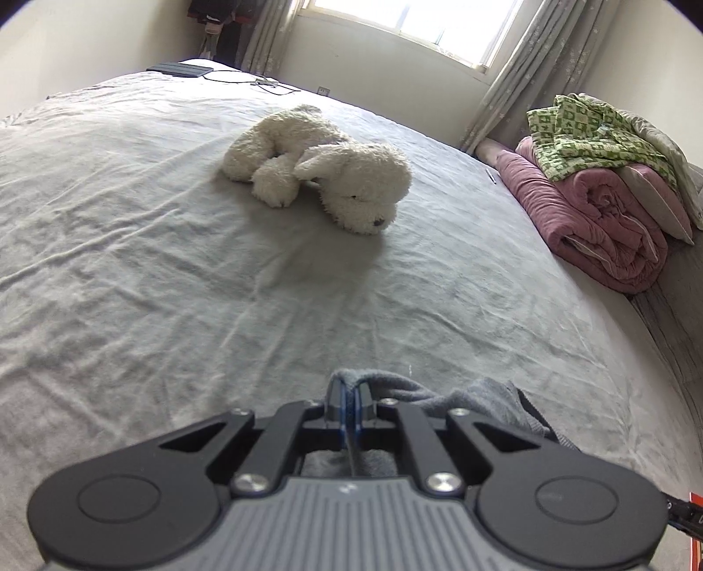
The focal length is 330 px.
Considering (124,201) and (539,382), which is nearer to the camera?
(124,201)

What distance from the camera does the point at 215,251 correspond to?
31.6cm

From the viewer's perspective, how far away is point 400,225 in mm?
503

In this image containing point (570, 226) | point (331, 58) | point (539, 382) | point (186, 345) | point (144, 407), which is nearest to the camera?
point (144, 407)

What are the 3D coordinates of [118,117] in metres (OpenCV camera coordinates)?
(-0.495, -0.416, 0.492)

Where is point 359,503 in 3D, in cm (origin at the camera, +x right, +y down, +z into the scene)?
(0.2, 3.6, 5.4)

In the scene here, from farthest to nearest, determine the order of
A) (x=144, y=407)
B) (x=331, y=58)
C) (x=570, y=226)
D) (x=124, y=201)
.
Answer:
(x=331, y=58)
(x=570, y=226)
(x=124, y=201)
(x=144, y=407)

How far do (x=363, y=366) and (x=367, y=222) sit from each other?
221 millimetres

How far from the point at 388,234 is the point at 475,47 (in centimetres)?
233.6

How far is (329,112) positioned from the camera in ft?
3.071

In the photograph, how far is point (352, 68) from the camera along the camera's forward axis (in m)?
1.843

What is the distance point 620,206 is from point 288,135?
0.916 meters

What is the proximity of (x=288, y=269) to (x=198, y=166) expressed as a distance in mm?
255

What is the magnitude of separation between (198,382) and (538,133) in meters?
1.187

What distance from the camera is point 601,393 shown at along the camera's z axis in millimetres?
392

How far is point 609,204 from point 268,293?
96.3cm

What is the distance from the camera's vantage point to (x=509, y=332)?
405 mm

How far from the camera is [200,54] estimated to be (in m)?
1.642

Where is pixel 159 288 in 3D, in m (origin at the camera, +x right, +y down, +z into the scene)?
(-0.167, -0.019, 0.259)

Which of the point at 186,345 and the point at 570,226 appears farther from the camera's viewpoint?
the point at 570,226

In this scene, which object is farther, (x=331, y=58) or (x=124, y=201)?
(x=331, y=58)

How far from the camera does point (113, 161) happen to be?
36.9cm

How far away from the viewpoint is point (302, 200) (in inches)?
17.46
